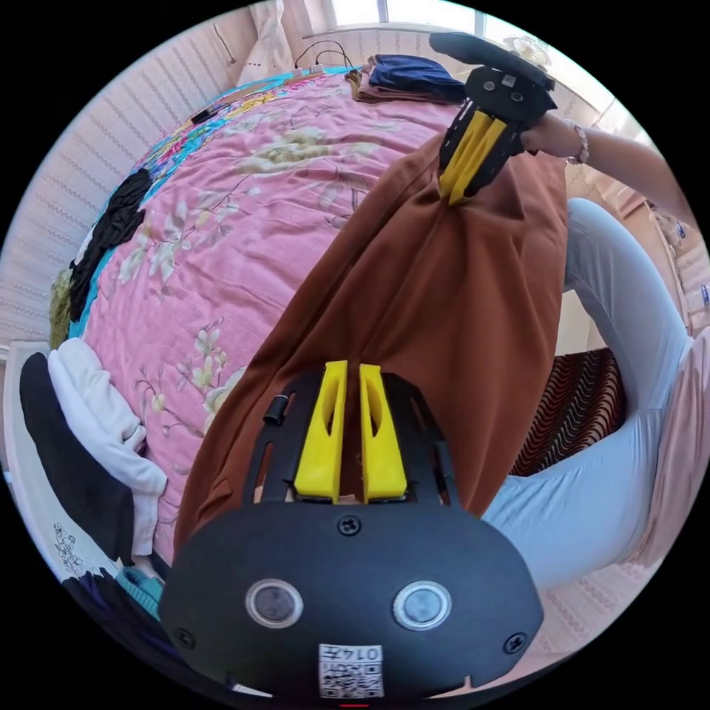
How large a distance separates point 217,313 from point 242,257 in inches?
3.17

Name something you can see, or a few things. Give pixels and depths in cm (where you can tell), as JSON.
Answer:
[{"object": "pink flowered bed", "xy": [243, 208], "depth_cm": 24.2}, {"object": "brown long pants", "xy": [413, 296]}]

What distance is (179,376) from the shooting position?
8.05 inches

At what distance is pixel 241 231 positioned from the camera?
235 millimetres

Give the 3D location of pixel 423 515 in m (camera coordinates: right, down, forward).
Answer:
(0.018, 0.042, 0.047)

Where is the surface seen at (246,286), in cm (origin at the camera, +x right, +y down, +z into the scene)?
(-13.3, -9.1, 21.8)

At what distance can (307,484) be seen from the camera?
0.061m

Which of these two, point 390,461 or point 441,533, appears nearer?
point 441,533

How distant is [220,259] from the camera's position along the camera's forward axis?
23.0 centimetres

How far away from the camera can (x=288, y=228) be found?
22.9 centimetres

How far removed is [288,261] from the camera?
221 millimetres

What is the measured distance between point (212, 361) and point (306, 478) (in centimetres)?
21.2

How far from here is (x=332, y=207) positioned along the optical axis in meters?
0.227

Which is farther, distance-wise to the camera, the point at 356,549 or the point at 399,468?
the point at 399,468

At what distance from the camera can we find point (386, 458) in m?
0.070

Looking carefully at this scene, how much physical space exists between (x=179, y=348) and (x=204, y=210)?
26.0 cm

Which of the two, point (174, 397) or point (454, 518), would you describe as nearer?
point (454, 518)
